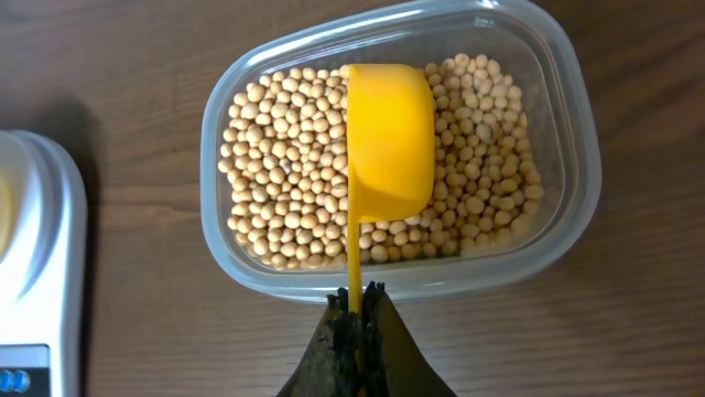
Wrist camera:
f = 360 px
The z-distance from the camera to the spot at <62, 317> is 23.9 centimetres.
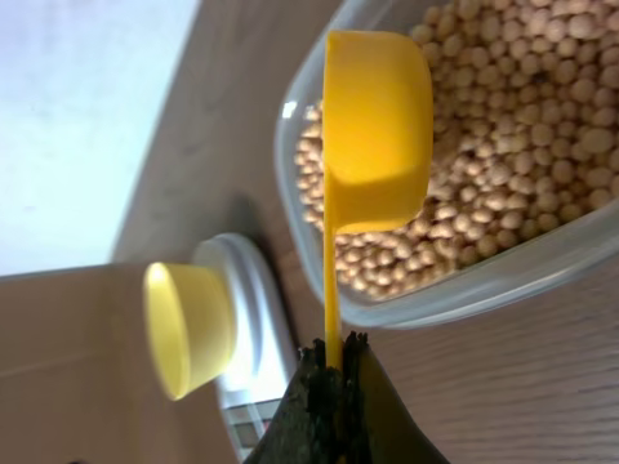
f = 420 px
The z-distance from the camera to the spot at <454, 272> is 14.6 centimetres.
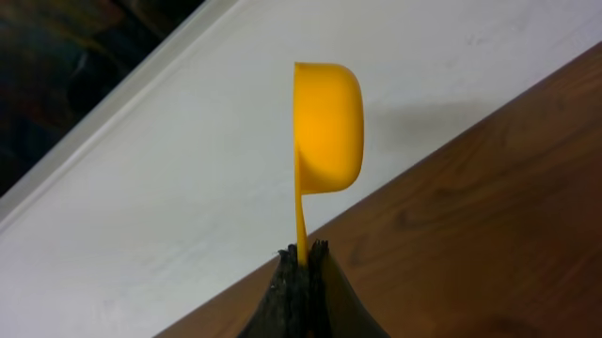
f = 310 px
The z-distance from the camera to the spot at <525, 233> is 36.5 centimetres.
